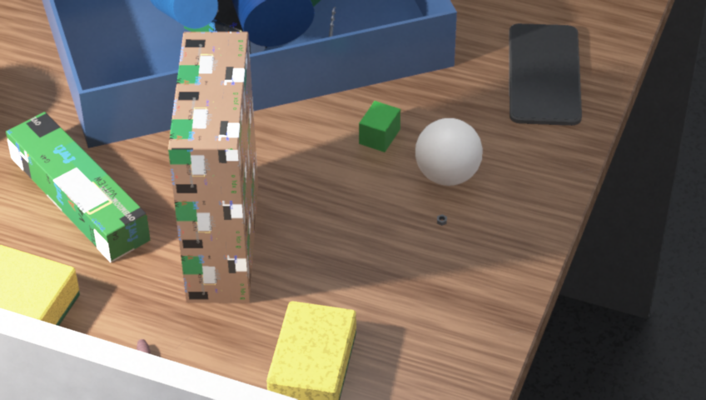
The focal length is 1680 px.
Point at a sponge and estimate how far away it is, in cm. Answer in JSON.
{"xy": [313, 352], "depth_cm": 149.5}
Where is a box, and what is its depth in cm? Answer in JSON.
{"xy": [78, 187], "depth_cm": 163.1}
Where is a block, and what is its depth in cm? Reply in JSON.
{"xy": [379, 126], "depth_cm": 170.1}
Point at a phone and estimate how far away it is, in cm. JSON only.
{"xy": [544, 74], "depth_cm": 178.7}
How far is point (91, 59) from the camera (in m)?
1.816
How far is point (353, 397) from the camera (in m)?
1.500
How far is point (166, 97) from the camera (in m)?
1.710
